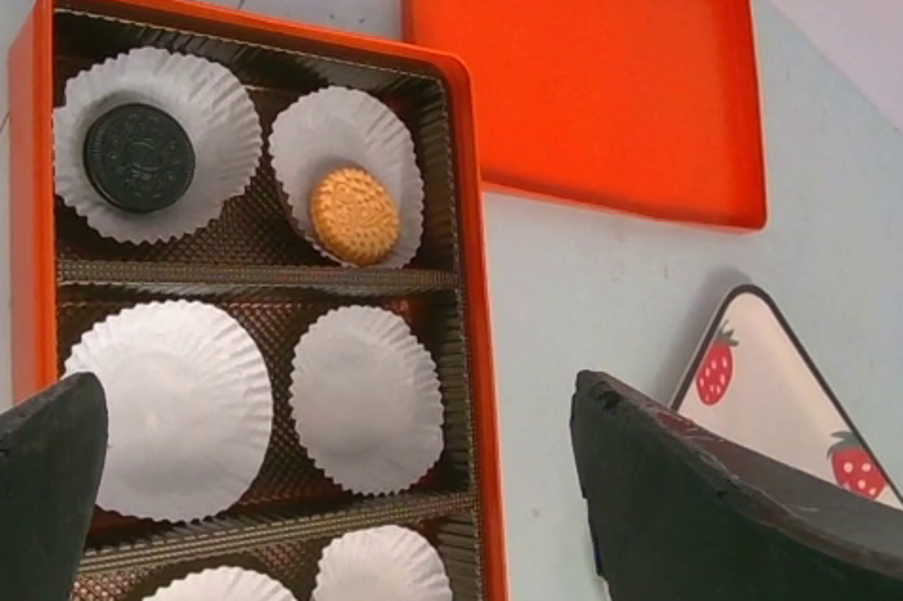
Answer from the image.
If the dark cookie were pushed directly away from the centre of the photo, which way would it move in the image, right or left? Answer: left
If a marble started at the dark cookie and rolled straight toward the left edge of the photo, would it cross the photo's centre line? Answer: no
